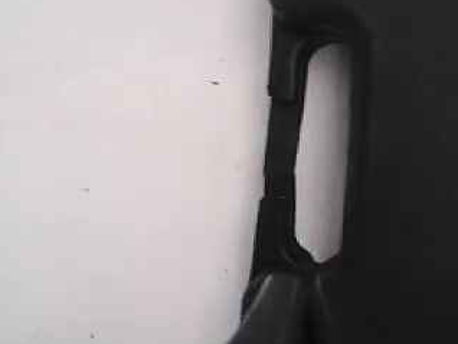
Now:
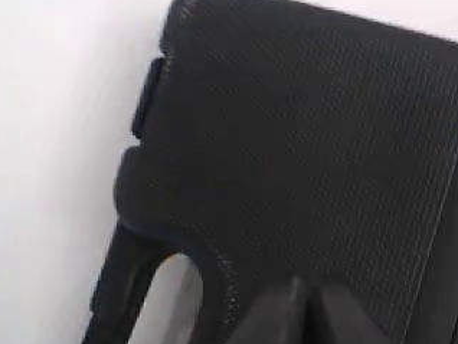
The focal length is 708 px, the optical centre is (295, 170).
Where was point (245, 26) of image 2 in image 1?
out of view
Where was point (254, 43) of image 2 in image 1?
out of view
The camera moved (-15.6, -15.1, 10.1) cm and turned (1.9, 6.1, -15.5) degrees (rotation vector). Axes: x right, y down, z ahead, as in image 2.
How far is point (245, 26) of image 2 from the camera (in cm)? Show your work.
Match in image 1: out of view, so can't triangulate
Depth ~ 21.2 cm
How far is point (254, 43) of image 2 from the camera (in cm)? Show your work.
Match in image 1: out of view, so can't triangulate
Depth ~ 21.1 cm
